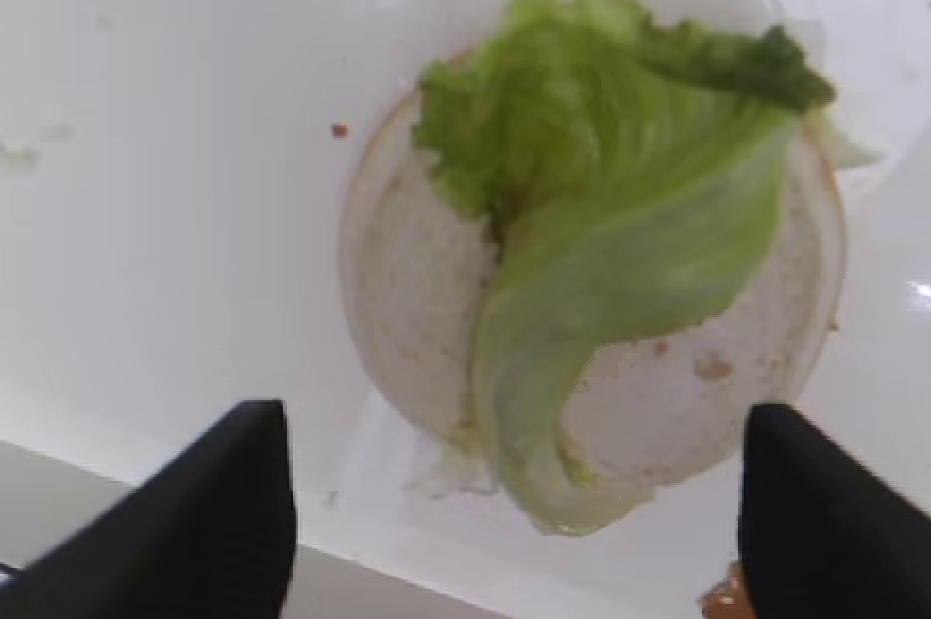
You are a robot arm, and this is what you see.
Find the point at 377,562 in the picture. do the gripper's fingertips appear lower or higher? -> In the picture, the gripper's fingertips appear higher than the point at 377,562.
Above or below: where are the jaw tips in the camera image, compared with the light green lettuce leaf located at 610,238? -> The jaw tips appear below the light green lettuce leaf located at 610,238 in the camera image.
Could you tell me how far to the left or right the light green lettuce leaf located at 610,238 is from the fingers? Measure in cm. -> Looks like 1.5 cm right.
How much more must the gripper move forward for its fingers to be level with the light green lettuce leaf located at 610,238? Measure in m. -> Roughly 0.040 m.
